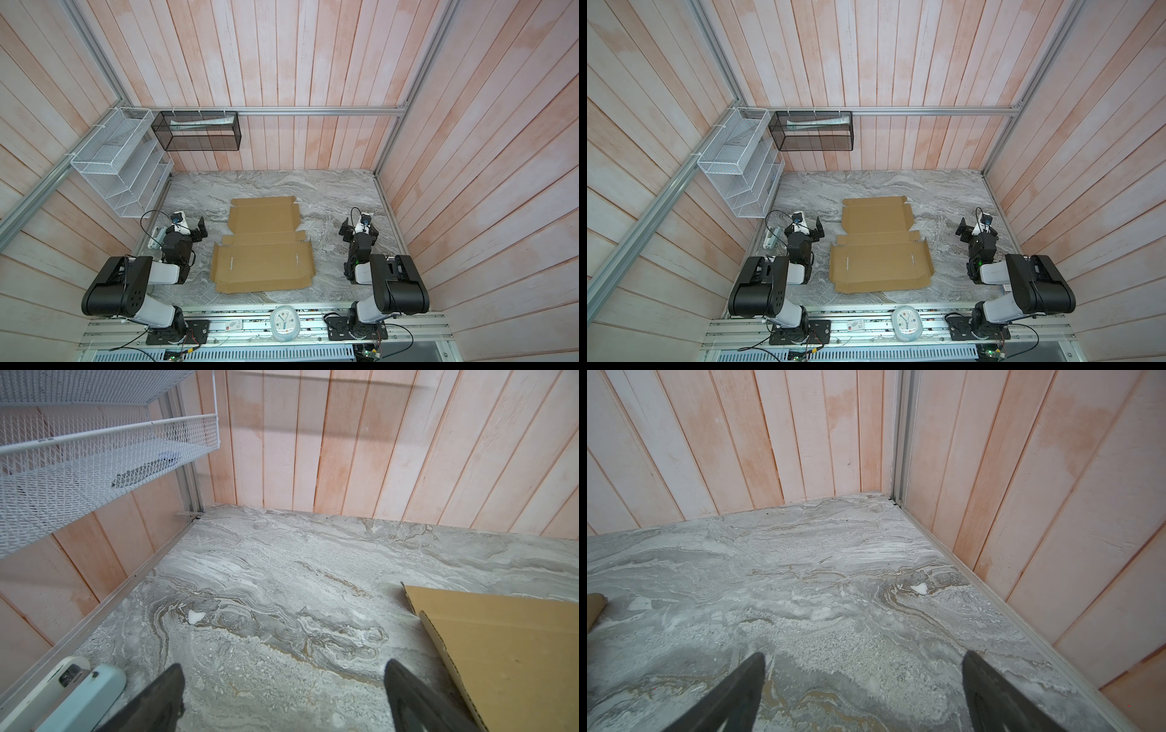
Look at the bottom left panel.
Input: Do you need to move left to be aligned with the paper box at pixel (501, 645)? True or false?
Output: false
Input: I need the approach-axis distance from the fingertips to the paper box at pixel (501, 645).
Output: approximately 99 millimeters
